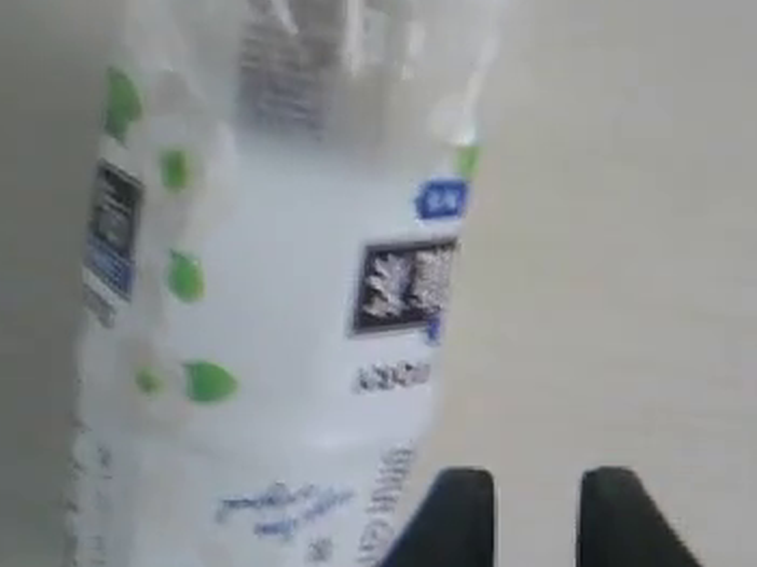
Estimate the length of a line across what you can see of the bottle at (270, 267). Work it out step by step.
Physical span ≈ 6.0 cm
Opposite edges: (85, 248), (450, 286)
Span in the image = √((450 - 85)² + (286 - 248)²) = 367 px
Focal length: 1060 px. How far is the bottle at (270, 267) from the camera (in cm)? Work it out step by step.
Distance from the camera = focal length × physical span / span in the image = 1060 × 6.0 / 367 = 17.3 cm
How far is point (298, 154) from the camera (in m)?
0.159
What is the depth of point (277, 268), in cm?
16.3
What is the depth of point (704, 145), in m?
0.221
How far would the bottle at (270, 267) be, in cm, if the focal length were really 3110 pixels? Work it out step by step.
Distance from the camera = focal length × physical span / span in the image = 3110 × 6.0 / 367 = 50.8 cm
